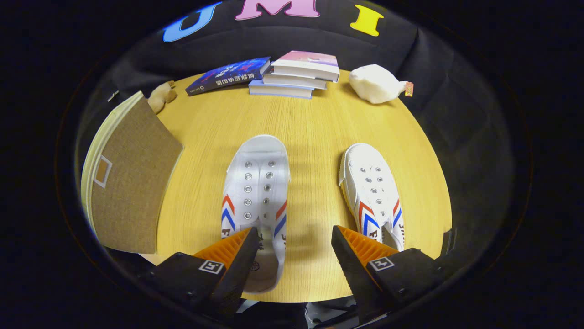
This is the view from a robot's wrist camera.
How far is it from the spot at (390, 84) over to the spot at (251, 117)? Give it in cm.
About 37.6 centimeters.

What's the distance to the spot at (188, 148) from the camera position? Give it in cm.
About 25.3 centimeters.

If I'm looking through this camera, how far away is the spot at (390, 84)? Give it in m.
About 0.276 meters.

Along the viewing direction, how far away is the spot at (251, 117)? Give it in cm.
About 29.8 centimeters.

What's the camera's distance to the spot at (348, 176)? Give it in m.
About 0.202 meters.

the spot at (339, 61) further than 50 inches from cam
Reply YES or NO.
NO.

